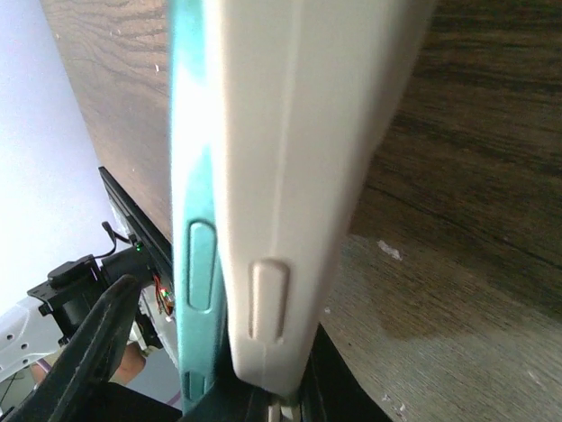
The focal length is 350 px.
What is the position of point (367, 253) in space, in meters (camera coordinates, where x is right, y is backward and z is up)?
(0.031, -0.124, -0.015)

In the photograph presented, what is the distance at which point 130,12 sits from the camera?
22.7 cm

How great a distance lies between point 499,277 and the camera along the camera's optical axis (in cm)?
8.6

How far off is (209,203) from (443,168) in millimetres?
62

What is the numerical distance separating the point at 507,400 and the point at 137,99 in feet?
0.985

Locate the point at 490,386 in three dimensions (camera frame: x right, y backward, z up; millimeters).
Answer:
(61, -101, -51)

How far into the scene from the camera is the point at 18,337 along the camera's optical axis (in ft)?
1.249

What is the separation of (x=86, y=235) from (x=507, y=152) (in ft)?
2.678

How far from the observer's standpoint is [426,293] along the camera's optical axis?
108 mm

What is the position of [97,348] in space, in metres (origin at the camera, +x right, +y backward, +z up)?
(-0.050, -0.095, -0.038)

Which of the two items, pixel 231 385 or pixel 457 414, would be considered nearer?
pixel 231 385

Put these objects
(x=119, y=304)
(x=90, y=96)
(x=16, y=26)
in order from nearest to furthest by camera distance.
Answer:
(x=119, y=304) → (x=90, y=96) → (x=16, y=26)

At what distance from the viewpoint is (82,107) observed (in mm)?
568

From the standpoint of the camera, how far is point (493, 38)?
69 mm

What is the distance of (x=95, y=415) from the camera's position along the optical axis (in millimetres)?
138

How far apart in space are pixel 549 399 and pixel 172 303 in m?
0.444

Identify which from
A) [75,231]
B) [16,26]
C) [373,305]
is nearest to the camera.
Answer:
[373,305]

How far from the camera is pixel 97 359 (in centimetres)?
9.7

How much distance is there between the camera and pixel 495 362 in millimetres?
97

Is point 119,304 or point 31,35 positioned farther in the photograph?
point 31,35

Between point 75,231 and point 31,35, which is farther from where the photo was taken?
point 75,231

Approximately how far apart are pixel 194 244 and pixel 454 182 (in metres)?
0.065

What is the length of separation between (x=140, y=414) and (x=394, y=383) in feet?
0.353
